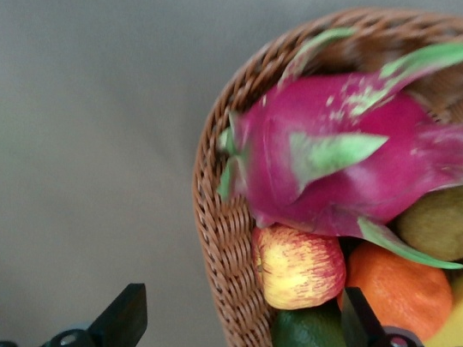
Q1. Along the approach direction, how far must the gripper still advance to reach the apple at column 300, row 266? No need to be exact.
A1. 5 centimetres

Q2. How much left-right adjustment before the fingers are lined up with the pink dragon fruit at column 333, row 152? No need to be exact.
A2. 4 centimetres right

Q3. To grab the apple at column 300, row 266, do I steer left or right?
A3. right

